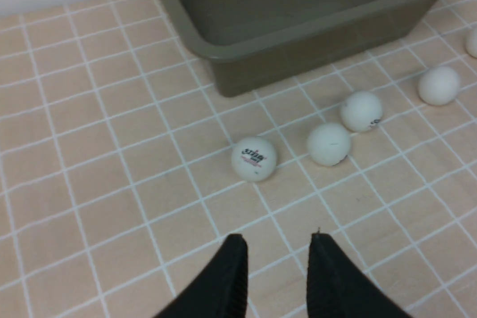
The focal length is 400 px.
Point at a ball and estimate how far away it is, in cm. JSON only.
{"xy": [329, 142], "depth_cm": 34.1}
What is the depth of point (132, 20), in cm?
45.2
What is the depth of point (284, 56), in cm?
36.8
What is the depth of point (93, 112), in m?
0.378
